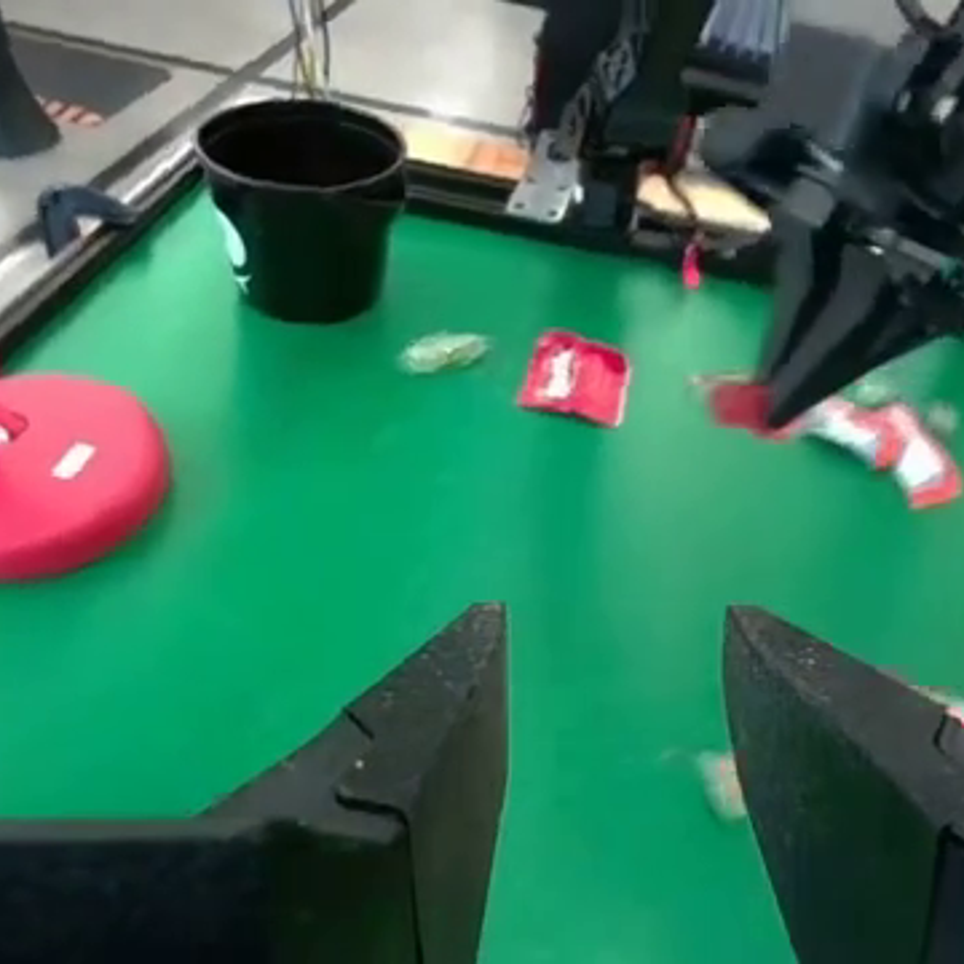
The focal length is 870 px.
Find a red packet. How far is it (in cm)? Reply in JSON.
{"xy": [577, 370], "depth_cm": 63.4}
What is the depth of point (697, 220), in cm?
78.7
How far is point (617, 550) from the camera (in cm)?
52.4
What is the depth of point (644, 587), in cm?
50.6
